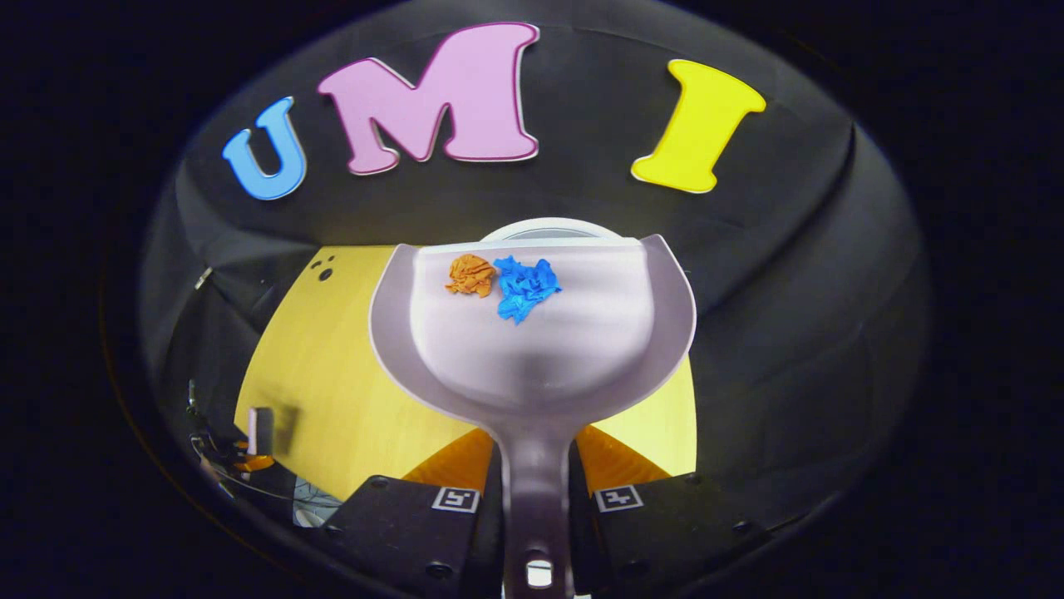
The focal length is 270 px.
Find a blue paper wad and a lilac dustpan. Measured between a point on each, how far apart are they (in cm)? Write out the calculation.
Blue paper wad: at (524, 287), depth ~ 16.9 cm
Lilac dustpan: at (532, 358), depth ~ 15.5 cm
Offset across the image ~ 4.9 cm
Depth offset = 16.9 - 15.5 = 1.4 cm
Distance = sqrt(offset across the image**2 + depth offset**2) = sqrt(4.9**2 + 1.4**2) = 5.1 cm
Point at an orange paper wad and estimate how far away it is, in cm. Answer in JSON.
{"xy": [470, 274], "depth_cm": 18.0}
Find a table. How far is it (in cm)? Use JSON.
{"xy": [332, 374], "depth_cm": 41.6}
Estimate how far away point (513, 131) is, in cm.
32.3
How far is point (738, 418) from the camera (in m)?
0.554
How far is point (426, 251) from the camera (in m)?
0.189
